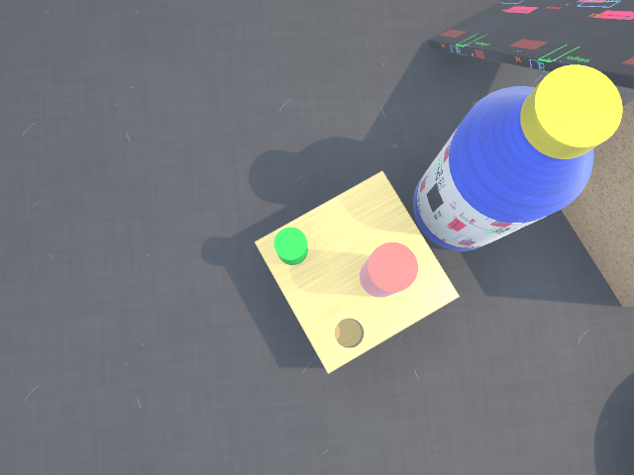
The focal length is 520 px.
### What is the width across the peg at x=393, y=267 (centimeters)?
2 cm

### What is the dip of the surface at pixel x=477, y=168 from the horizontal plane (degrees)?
62 deg

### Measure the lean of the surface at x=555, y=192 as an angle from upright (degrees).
28 deg

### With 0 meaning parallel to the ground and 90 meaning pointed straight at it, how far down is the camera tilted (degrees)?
81 deg

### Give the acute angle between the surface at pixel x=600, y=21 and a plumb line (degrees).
38 deg

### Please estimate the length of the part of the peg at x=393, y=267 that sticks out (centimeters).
5 cm

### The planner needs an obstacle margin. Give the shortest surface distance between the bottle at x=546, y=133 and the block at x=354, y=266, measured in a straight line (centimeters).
1 cm

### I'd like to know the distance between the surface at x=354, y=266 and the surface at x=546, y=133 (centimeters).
13 cm

